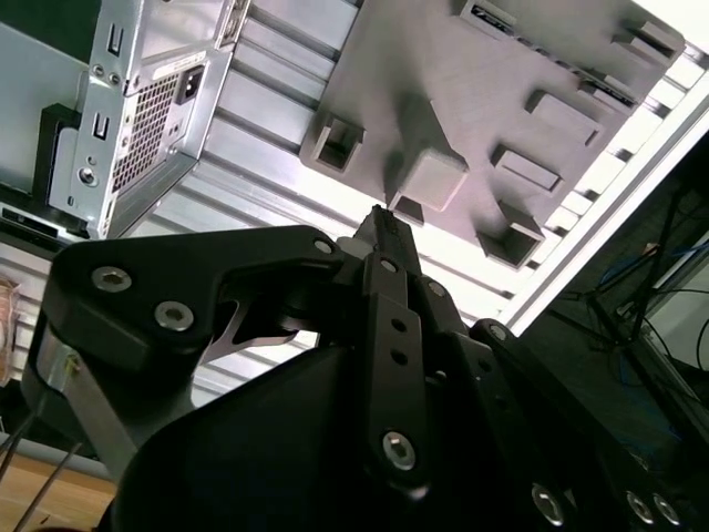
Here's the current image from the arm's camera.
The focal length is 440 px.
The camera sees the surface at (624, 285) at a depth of 136.4 cm.
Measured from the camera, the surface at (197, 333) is 7.4 cm away.
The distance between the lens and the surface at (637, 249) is 131.9 cm.
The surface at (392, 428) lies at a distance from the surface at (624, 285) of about 154.9 cm.
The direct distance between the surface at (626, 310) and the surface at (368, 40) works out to 143.0 cm.
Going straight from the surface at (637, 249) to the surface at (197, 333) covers 153.2 cm.
